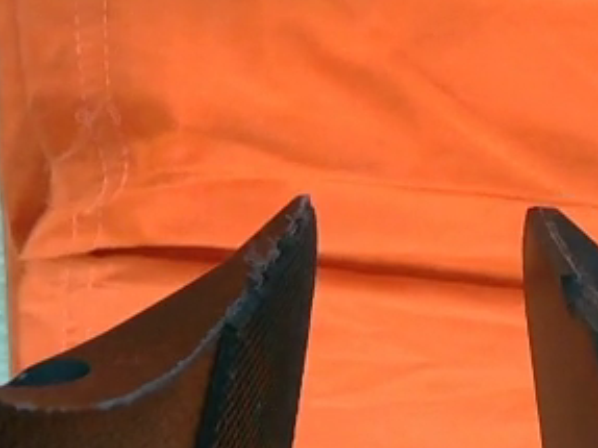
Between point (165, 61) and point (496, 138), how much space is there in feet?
0.294

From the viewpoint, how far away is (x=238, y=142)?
0.707 feet

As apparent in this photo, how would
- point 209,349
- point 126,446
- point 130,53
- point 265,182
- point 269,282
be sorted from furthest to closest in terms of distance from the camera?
point 265,182 > point 130,53 > point 269,282 > point 209,349 > point 126,446

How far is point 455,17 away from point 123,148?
90 millimetres

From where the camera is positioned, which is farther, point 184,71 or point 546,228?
point 184,71

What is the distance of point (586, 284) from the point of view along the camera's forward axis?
99 millimetres

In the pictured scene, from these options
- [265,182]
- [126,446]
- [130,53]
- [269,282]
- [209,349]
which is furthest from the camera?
[265,182]

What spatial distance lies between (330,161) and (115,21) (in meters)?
0.064

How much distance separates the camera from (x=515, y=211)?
0.236m

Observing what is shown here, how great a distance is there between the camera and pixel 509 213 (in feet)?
0.774

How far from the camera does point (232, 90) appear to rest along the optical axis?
0.681 ft

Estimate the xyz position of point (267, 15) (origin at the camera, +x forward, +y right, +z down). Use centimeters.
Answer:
(19.8, -0.8, -5.1)

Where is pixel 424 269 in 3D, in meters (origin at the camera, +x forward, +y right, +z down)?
(0.245, 0.037, 0.014)

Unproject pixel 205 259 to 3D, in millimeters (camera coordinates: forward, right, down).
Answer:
(237, -25, 9)

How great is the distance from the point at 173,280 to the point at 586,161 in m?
0.121

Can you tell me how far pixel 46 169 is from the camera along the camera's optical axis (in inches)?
8.57

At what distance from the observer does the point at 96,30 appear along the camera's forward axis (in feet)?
0.656

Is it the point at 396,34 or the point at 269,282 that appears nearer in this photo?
the point at 269,282

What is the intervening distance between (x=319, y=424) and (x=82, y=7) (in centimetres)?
15.1

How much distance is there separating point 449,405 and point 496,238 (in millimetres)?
66

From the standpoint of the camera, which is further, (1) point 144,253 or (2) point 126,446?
(1) point 144,253

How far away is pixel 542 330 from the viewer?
0.115 meters

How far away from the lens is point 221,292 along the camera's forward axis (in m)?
0.105
